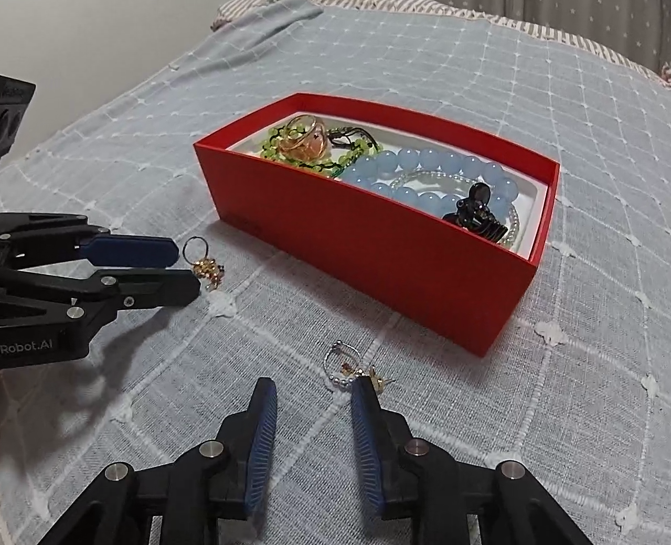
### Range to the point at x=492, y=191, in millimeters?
Maybe 134 mm.

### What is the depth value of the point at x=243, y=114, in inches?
Close to 13.6 in.

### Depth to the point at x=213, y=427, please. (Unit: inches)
I'd say 4.2 in.

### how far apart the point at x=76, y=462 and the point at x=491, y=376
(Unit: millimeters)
Estimated: 186 mm.

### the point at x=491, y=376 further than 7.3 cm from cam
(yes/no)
Yes

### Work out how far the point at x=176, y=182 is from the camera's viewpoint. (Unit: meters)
Around 0.237 m.

